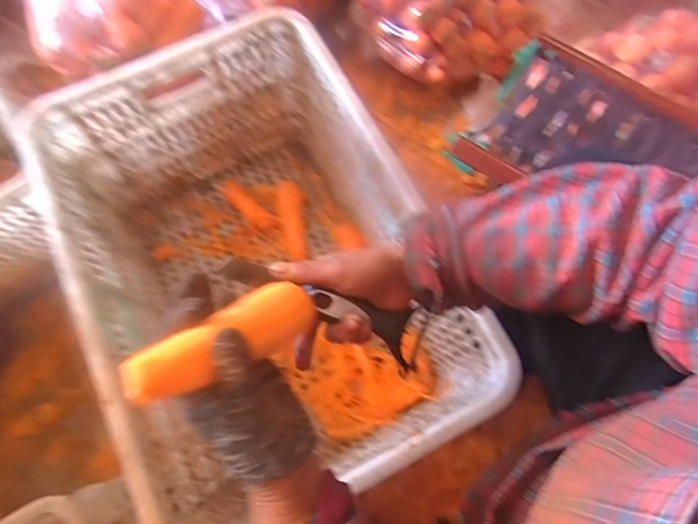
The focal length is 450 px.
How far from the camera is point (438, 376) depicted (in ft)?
2.555

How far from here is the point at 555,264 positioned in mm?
350

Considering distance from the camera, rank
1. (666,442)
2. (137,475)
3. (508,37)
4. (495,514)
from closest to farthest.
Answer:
(666,442)
(495,514)
(137,475)
(508,37)

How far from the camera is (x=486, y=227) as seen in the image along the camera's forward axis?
37.1 cm

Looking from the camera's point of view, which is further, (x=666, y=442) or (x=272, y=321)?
(x=272, y=321)

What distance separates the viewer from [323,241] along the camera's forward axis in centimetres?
86.7

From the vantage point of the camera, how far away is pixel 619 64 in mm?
794

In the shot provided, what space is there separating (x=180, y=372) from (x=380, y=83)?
87.6 cm

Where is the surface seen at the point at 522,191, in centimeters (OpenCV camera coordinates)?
(14.7, -6.1, 39.5)

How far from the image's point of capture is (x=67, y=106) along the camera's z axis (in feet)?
1.935

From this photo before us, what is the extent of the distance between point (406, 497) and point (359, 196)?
485 mm

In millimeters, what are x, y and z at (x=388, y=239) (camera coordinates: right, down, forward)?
(58, -35, 688)

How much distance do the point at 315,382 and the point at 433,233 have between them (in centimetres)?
49.3

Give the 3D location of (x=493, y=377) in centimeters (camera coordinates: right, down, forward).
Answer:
(15.8, 12.7, 51.2)

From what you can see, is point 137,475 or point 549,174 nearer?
point 549,174

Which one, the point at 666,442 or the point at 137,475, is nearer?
the point at 666,442

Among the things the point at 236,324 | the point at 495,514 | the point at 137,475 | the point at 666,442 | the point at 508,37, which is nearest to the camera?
the point at 666,442

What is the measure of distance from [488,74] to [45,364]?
1021 mm

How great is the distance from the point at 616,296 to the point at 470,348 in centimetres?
26.4

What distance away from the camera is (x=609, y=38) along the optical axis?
2.631 feet

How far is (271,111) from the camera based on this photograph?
0.822 metres

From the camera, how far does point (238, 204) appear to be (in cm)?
84.8

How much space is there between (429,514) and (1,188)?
802mm
